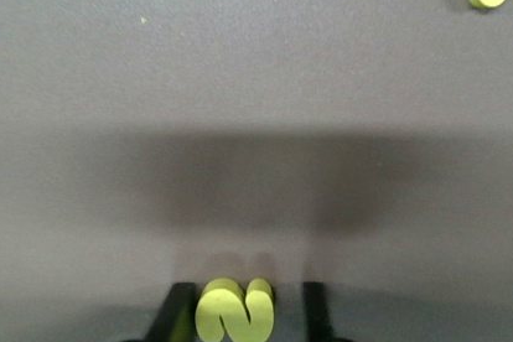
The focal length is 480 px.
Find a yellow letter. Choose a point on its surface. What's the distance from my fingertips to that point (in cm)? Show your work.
Where the fingertips would meet: pixel (247, 310), depth ≈ 16.4 cm
Yellow letter: pixel (222, 312), depth ≈ 14.9 cm
Ahead = object depth - fingertip depth = 14.9 - 16.4 = -1.5 cm
Right of the fingertips ≈ -0.7 cm
Down from the fingertips ≈ -0.5 cm
Straight-line distance = √(ahead² + right² + down²) = √((-1.5)² + (-0.7)² + (-0.5)²) = 1.7 cm
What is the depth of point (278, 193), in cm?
15.0
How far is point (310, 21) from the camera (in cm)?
14.2
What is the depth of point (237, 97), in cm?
14.5
